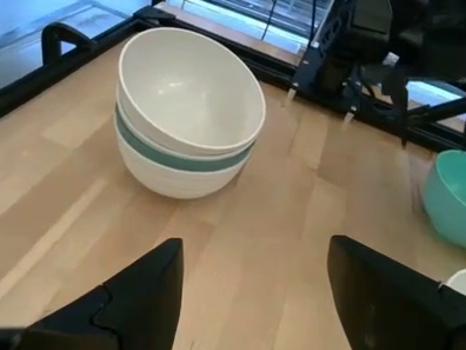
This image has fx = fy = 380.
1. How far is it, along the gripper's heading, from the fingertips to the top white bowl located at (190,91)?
Roughly 339 millimeters.
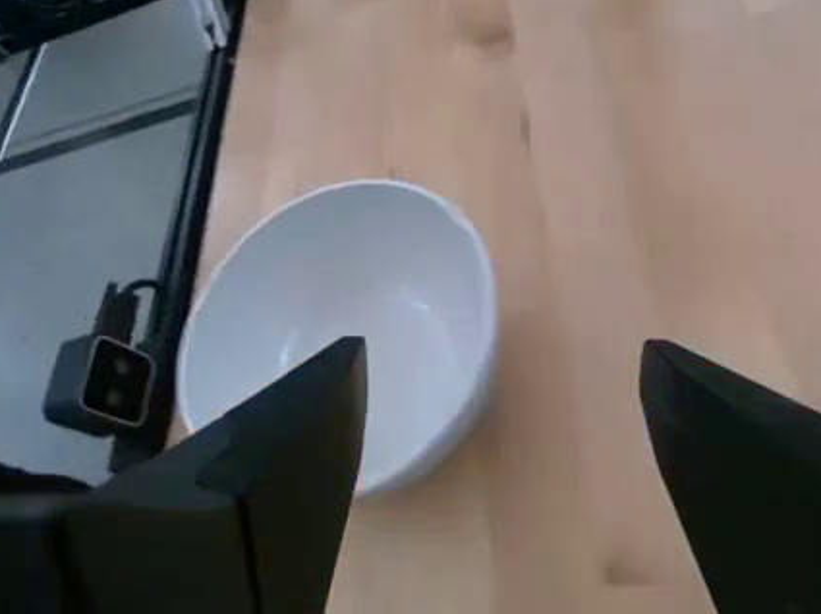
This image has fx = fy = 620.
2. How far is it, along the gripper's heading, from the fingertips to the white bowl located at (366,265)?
Roughly 209 millimeters.
